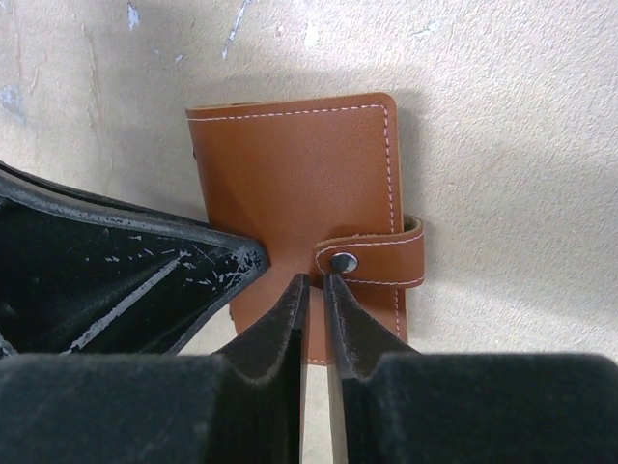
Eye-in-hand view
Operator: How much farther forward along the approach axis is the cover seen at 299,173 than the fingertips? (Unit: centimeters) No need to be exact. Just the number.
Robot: 2
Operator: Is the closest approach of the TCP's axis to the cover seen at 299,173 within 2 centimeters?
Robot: Nope
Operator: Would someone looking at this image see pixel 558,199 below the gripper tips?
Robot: Nope
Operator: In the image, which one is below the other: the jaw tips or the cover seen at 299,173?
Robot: The jaw tips
